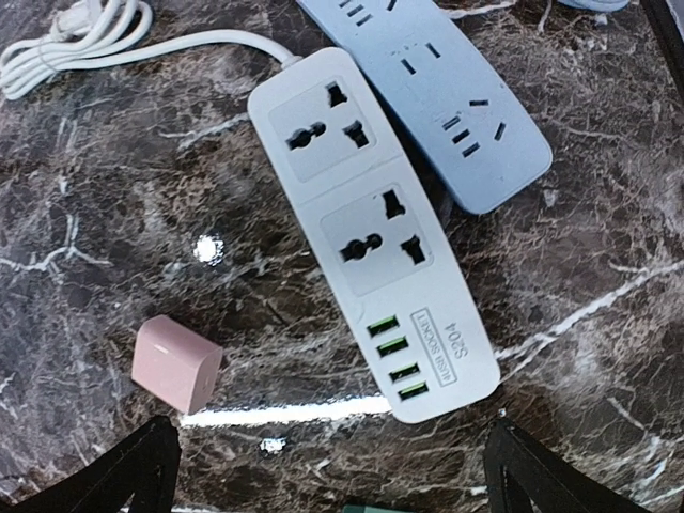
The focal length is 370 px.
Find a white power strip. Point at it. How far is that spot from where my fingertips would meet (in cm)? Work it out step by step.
Where the fingertips would meet: at (333, 442), depth ~ 9.4 cm
White power strip: at (364, 213), depth ~ 13.8 cm
Forward = object depth - fingertip depth = 13.8 - 9.4 = 4.4 cm
Right of the fingertips ~ 1.2 cm
Down from the fingertips ~ -6.9 cm
Distance = sqrt(forward**2 + right**2 + down**2) = sqrt(4.4**2 + 1.2**2 + (-6.9)**2) = 8.3 cm
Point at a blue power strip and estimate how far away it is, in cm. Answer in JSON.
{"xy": [468, 123], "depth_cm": 12.7}
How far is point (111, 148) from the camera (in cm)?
19.8
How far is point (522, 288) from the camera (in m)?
0.155
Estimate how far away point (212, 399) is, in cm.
20.1
